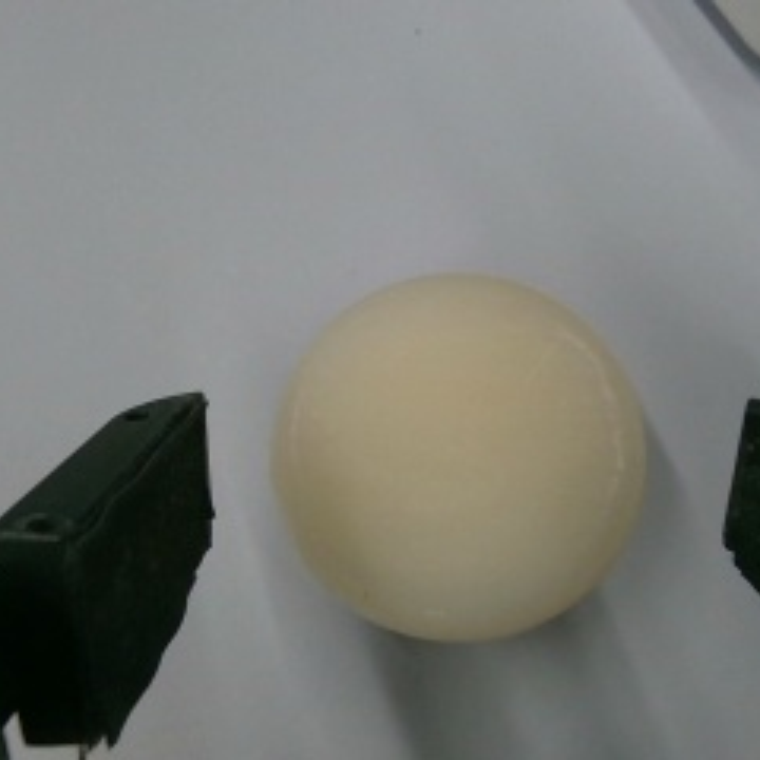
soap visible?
yes

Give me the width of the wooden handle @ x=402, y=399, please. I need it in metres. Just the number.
not in the image

